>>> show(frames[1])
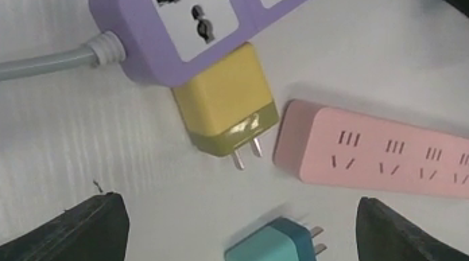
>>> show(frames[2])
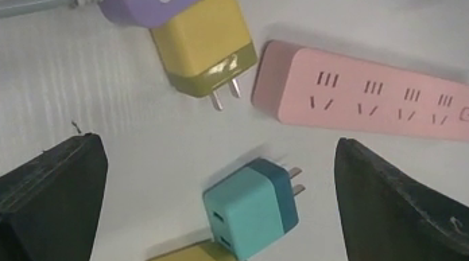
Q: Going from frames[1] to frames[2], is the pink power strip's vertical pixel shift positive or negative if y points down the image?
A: Negative
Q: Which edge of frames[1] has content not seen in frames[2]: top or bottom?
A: Top
